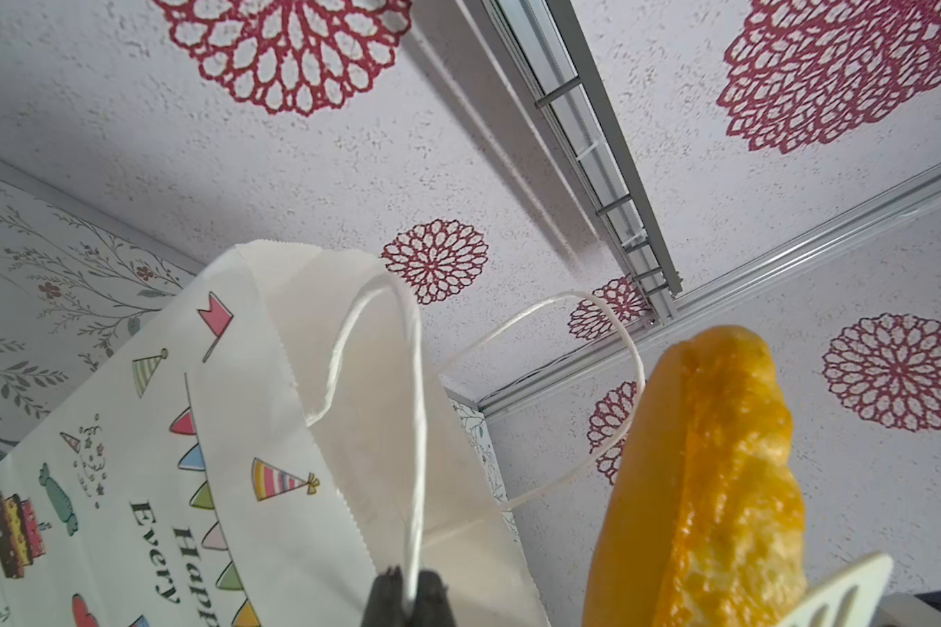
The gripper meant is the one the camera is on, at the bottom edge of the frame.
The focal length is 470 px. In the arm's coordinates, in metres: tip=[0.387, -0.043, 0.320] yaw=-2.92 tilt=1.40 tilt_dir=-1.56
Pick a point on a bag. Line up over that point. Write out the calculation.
Bag: pixel (210, 459)
Where the gripper would land: below the picture
Offset right in the picture ≈ -0.009 m
Offset up in the picture ≈ 0.065 m
Picture right, in the arm's axes = (cos(yaw), sin(yaw)) = (cos(-2.92), sin(-2.92)) = (-0.976, -0.220)
Picture up, in the arm's axes = (-sin(yaw), cos(yaw)) = (0.220, -0.976)
Move = offset right × picture right + offset up × picture up = -0.009 × (-0.976, -0.220) + 0.065 × (0.220, -0.976) = (0.023, -0.061) m
Goal = tip + move = (0.387, -0.043) + (0.023, -0.061) = (0.410, -0.104) m
Length of the move = √(0.023² + (-0.061)²) = 0.065 m
Already lined up (within 0.02 m)? 0.065 ≥ 0.02, so no
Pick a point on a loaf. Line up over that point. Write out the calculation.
Loaf: pixel (711, 532)
Where the gripper would land: below the picture
Offset right in the picture ≈ 0.069 m
Offset up in the picture ≈ 0.022 m
Picture right, in the arm's axes = (cos(yaw), sin(yaw)) = (cos(-2.92), sin(-2.92)) = (-0.976, -0.220)
Picture up, in the arm's axes = (-sin(yaw), cos(yaw)) = (0.220, -0.976)
Move = offset right × picture right + offset up × picture up = 0.069 × (-0.976, -0.220) + 0.022 × (0.220, -0.976) = (-0.063, -0.037) m
Goal = tip + move = (0.387, -0.043) + (-0.063, -0.037) = (0.324, -0.080) m
Length of the move = √((-0.063)² + (-0.037)²) = 0.073 m
Already lined up (within 0.02 m)? 0.073 ≥ 0.02, so no
